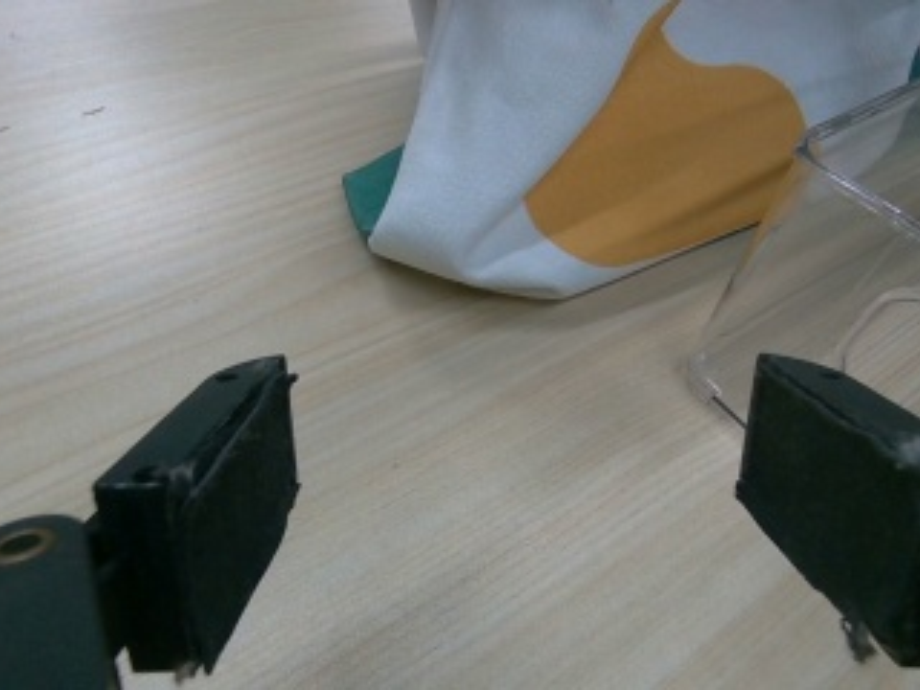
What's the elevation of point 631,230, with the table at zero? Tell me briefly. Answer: Its height is 23 millimeters.
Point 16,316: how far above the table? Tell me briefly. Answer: Its height is 0 millimeters.
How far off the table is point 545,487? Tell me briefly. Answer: Its height is 0 millimeters.
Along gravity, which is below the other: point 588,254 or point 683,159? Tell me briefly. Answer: It's point 588,254.
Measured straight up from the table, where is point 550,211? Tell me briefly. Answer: It's 30 millimeters up.
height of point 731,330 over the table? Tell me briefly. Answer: It's 26 millimeters up.
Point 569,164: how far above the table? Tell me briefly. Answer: Its height is 42 millimeters.
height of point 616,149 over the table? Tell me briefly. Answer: It's 45 millimeters up.
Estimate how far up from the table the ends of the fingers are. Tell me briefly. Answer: I'd estimate 58 millimeters.
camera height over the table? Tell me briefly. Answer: It's 148 millimeters up.
